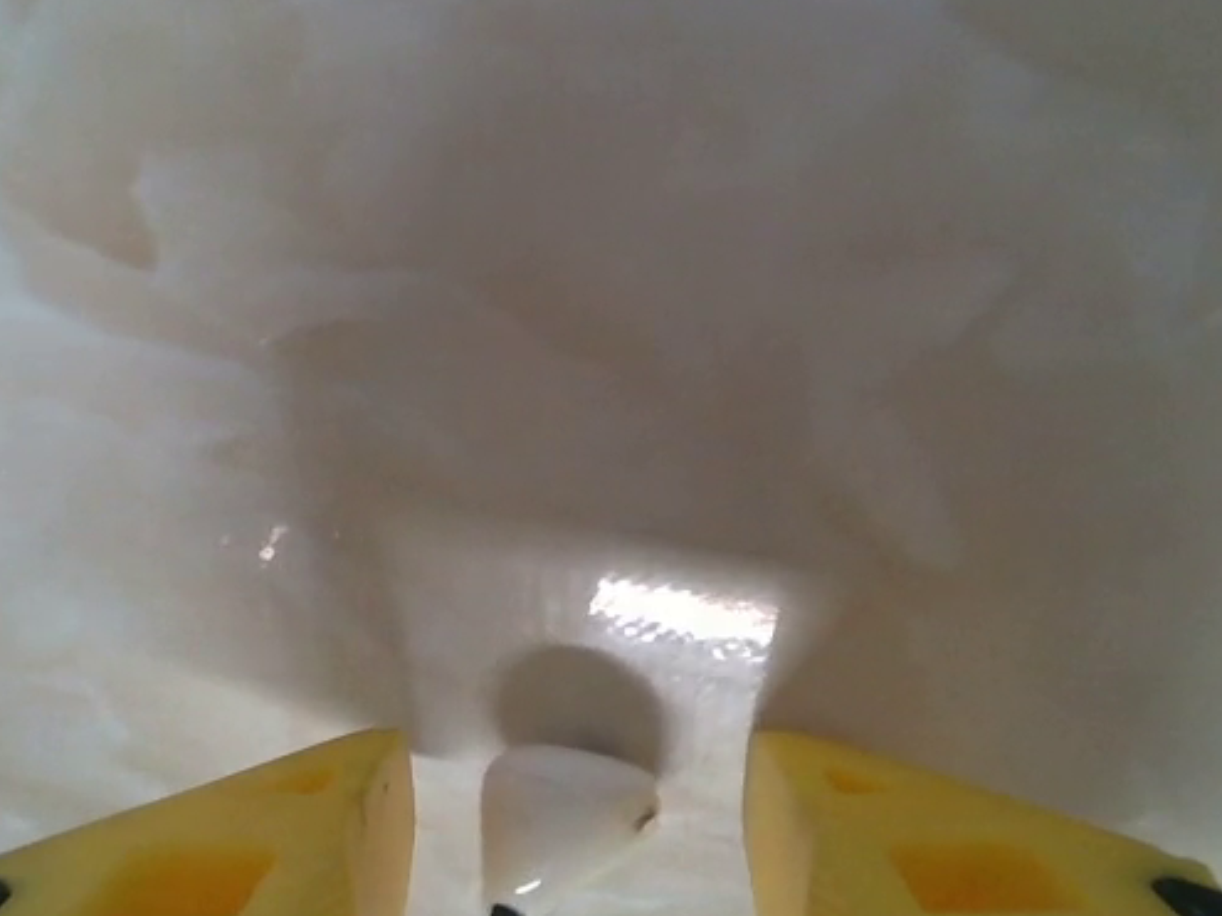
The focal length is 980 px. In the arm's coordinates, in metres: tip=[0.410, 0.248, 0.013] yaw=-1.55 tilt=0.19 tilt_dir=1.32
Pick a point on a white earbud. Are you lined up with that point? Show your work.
White earbud: pixel (564, 816)
Spot straight below the gripper: (582, 777)
Offset right in the image ≈ -0.001 m
Offset up in the image ≈ -0.001 m
Image right, in the arm's axes = (cos(yaw), sin(yaw)) = (cos(-1.55), sin(-1.55)) = (0.021, -1.000)
Image up, in the arm's axes = (-sin(yaw), cos(yaw)) = (1.000, 0.021)
Move = offset right · image right + offset up · image up = -0.001 · (0.021, -1.000) + (-0.001) · (1.000, 0.021) = (-0.001, 0.001) m
New position = tip + move = (0.410, 0.248) + (-0.001, 0.001) = (0.409, 0.249) m
Distance to move = √((-0.001)² + 0.001²) = 0.001 m
Lined up (within 0.02 m)? 0.001 < 0.02, so yes
